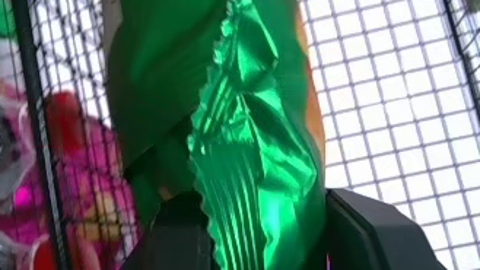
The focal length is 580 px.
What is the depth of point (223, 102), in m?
0.085
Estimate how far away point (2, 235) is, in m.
0.259
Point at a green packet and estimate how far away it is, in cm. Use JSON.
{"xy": [212, 101], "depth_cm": 8.5}
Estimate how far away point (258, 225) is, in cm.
8.0
